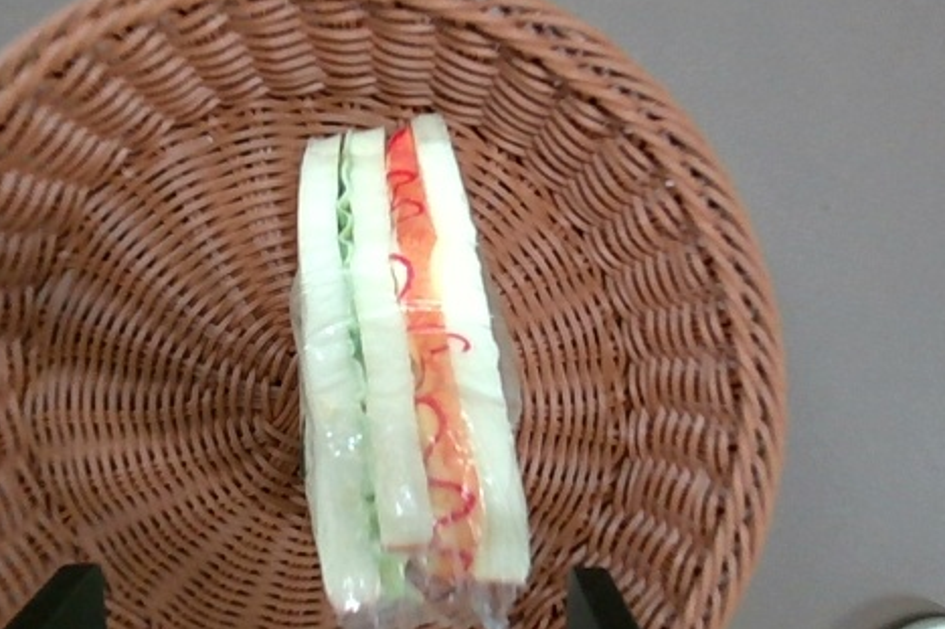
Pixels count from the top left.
With respect to the basket seen at column 51, row 298, the sandwich seen at column 405, row 377 is positioned to the right in the frame.
The vertical direction in the image that takes the gripper away from the basket seen at column 51, row 298 is down.
Gripper direction (vertical, image) to get away from the sandwich seen at column 405, row 377: down.
